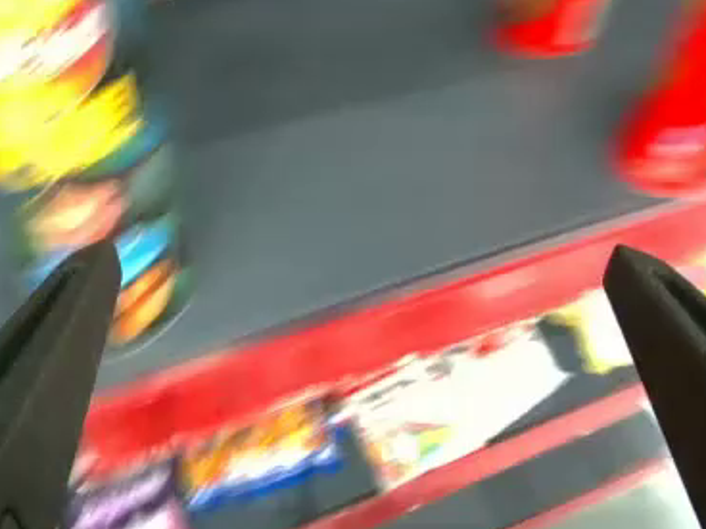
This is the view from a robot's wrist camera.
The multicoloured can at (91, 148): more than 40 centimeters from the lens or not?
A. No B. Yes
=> A
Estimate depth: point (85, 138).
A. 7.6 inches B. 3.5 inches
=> A
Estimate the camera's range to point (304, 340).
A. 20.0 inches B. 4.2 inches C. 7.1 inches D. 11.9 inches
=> D
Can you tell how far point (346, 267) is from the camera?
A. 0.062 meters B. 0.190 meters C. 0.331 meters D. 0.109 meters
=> C
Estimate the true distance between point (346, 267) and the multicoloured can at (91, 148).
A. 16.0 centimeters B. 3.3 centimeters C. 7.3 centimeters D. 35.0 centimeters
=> A
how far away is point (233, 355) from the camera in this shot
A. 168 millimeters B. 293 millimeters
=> B
